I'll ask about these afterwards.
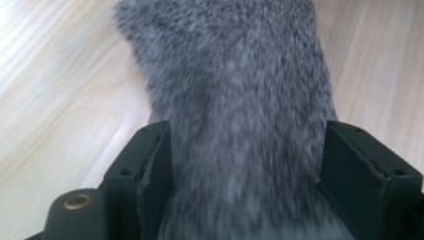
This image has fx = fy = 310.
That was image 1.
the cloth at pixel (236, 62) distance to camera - 10.7 cm
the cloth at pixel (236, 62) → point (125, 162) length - 5.6 cm
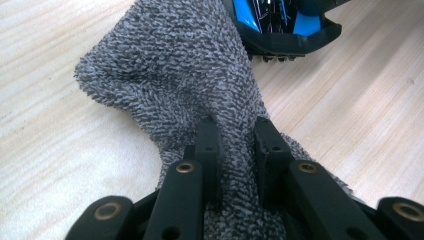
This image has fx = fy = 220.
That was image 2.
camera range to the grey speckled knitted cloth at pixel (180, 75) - 9.2 cm
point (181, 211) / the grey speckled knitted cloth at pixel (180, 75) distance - 5.7 cm
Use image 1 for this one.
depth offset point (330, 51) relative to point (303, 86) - 7.2 cm
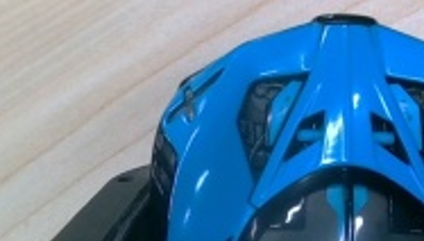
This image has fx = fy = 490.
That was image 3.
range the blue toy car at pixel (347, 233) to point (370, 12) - 8.6 cm
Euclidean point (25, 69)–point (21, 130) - 1.8 cm
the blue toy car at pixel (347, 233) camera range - 7.1 cm
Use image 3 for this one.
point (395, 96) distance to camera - 8.0 cm
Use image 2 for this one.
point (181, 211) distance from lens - 5.3 cm
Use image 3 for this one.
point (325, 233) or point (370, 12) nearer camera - Point (325, 233)
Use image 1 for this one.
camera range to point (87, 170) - 14.3 cm
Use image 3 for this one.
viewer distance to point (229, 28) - 14.2 cm
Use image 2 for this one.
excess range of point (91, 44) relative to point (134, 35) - 4.3 cm
